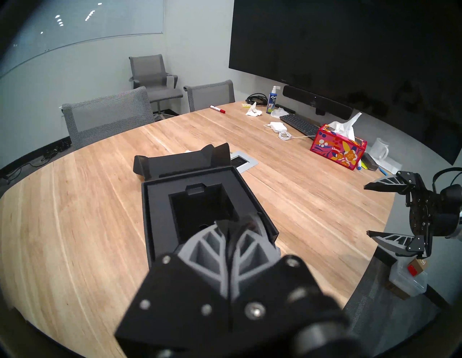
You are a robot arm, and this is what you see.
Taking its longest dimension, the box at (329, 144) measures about 22 centimetres.
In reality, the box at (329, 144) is 12 centimetres wide.
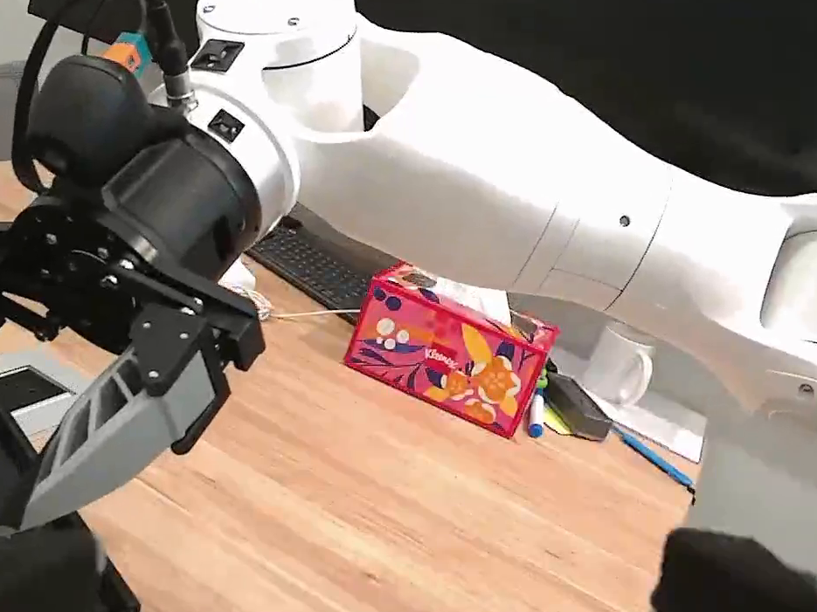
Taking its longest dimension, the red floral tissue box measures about 23 centimetres.
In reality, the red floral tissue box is 12 centimetres wide.
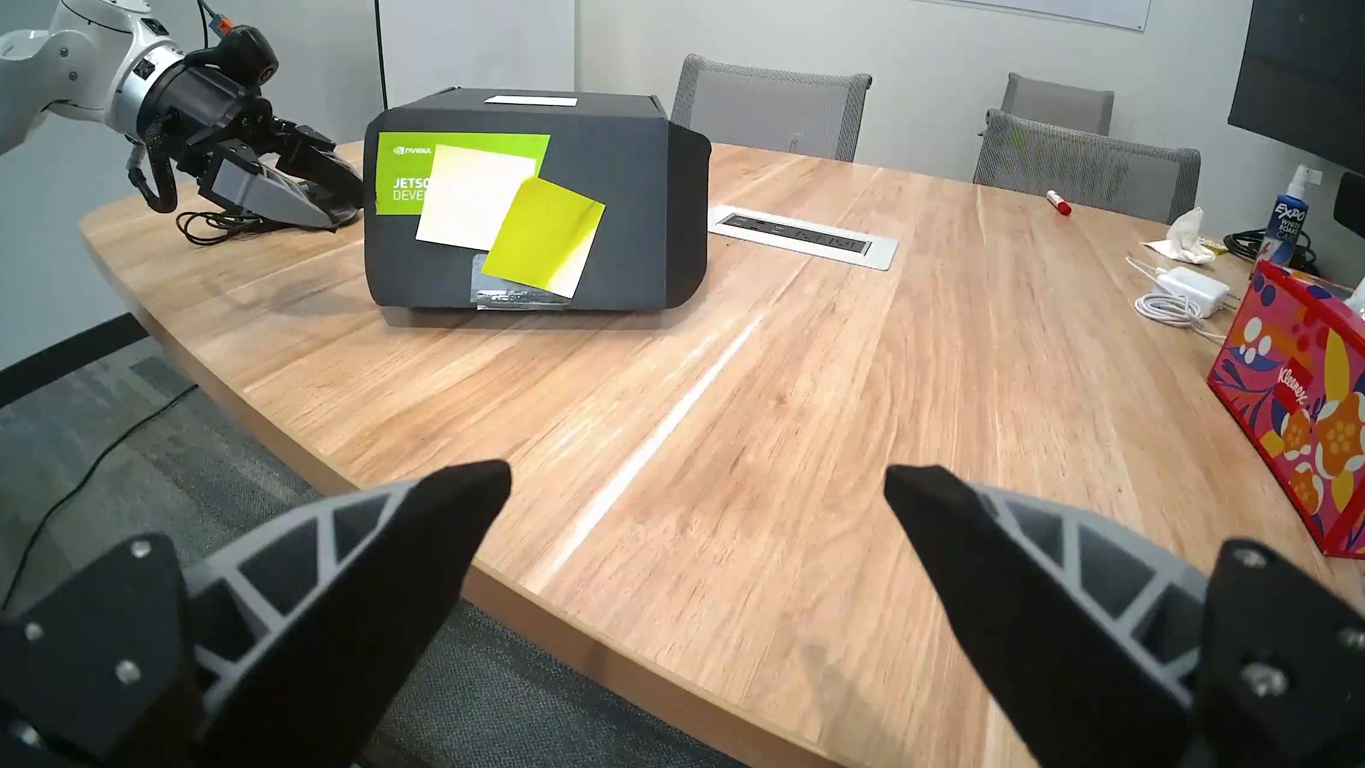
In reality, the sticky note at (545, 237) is 7 centimetres wide.
